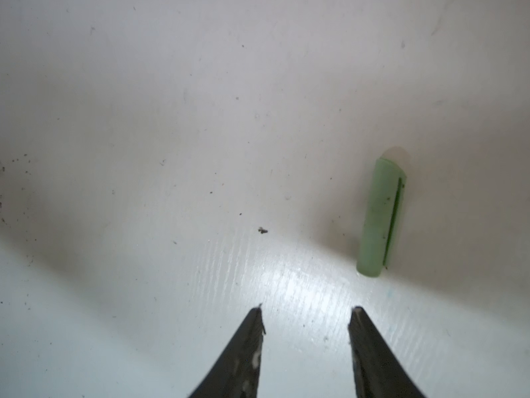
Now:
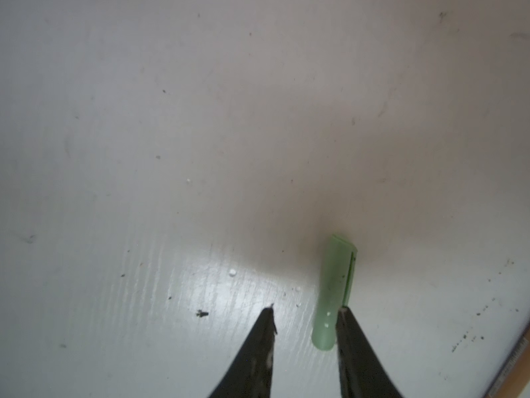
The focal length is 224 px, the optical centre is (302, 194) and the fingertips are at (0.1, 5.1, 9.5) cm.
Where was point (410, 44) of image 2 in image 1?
out of view
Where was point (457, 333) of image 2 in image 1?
out of view
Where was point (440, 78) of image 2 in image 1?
out of view
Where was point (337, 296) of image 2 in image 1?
[383, 219]
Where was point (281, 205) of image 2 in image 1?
[329, 132]
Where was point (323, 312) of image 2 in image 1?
[368, 235]
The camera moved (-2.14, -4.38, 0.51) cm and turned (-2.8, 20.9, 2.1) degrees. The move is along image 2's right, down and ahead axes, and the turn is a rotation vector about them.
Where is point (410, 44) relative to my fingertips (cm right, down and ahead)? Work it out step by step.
Same point in image 1: out of view, so can't triangulate
Depth by eye ≈ 11.8 cm
Right of the camera ≈ 5.7 cm
Down from the camera ≈ -7.4 cm
Offset = (right, down, depth) − fingertips = (5.7, -7.4, 11.8) − (0.1, 5.1, 9.5) = (5.6, -12.5, 2.3) cm
If I closed now, would that point be between the fingertips? no
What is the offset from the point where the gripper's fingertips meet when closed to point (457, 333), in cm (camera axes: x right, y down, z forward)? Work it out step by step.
Same point in image 1: out of view, so can't triangulate
Depth by eye ≈ 14.2 cm
Right of the camera ≈ 9.8 cm
Down from the camera ≈ 8.3 cm
Offset = (right, down, depth) − fingertips = (9.8, 8.3, 14.2) − (0.1, 5.1, 9.5) = (9.7, 3.2, 4.7) cm
If I closed now, would that point be between the fingertips? no
